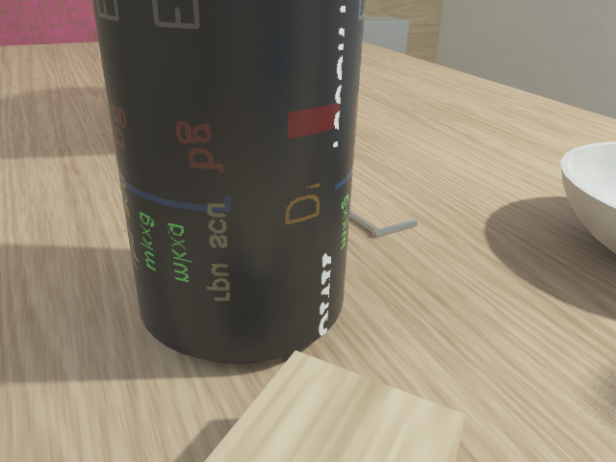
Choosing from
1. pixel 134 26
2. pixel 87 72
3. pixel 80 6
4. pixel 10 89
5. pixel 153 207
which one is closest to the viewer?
pixel 134 26

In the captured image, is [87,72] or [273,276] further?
[87,72]

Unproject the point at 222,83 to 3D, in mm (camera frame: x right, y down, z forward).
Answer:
(-21, -37, 132)

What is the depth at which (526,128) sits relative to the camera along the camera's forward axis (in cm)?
43.3

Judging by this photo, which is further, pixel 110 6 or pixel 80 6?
pixel 80 6

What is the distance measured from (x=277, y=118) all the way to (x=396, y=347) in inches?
3.86

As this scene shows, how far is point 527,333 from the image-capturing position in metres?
0.202

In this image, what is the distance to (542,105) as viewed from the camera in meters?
0.499

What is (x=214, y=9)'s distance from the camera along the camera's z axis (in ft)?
0.406

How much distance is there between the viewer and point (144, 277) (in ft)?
0.570

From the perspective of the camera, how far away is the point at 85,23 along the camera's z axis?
71.2 cm

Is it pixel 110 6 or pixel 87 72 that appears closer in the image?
pixel 110 6

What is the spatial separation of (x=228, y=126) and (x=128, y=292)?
0.110 metres

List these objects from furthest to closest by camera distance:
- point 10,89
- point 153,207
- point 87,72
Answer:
point 87,72, point 10,89, point 153,207

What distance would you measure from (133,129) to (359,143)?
10.20 inches

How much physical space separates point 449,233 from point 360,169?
92 millimetres

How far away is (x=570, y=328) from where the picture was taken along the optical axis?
0.674ft

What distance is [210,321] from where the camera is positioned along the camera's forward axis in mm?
168

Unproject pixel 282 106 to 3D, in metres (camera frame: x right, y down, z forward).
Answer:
(-0.007, -0.032, 0.138)

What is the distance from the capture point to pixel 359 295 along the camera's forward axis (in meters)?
0.221

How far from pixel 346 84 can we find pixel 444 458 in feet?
0.330

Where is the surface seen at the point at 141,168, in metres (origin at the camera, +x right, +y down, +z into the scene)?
(-0.047, -0.018, 0.151)

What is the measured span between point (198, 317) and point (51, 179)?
7.81 inches
